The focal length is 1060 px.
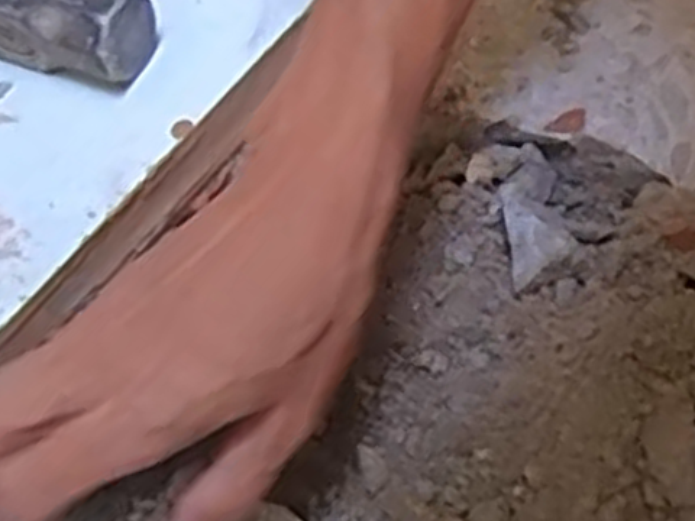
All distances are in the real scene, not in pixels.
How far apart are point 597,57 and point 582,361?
0.158 meters

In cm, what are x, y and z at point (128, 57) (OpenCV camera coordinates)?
(-8.9, -8.4, 44.3)

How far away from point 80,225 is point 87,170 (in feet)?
0.085

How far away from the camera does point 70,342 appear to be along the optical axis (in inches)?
14.59

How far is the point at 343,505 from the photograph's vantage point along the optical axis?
1.440 feet

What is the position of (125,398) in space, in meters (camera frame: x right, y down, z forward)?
(-0.069, 0.044, 0.344)

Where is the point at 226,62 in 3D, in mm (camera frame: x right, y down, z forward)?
(-51, -85, 457)

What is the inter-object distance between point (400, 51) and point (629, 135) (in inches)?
6.42

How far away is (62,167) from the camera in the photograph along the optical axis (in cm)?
44.0

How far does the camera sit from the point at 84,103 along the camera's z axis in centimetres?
45.4

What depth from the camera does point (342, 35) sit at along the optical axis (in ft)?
1.133

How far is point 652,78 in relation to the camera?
0.477 meters

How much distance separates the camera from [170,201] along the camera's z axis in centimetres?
45.0

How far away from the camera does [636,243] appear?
17.03 inches

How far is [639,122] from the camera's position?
0.467 meters
